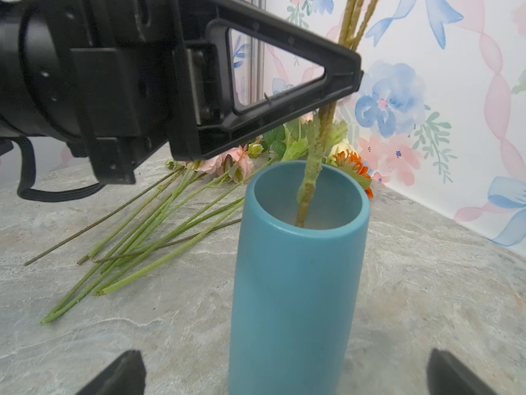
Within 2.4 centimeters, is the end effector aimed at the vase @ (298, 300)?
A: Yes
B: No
B
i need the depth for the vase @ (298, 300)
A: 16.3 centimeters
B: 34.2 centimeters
A
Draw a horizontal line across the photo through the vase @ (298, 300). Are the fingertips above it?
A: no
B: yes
A
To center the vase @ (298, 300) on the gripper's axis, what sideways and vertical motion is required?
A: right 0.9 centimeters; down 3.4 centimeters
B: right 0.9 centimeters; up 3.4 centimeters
A
